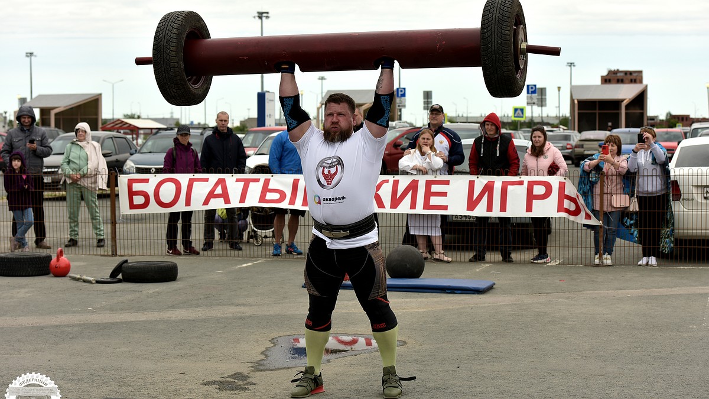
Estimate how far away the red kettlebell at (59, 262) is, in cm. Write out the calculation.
Edges: (59, 247), (59, 277)
Physical size: about 36.6 cm
Size in pixels = 277 - 247 = 30 px
Focal length: about 880 px
Depth = focal length * physical size / size in pixels = 880 * 36.6 / 30 = 1073.6 cm
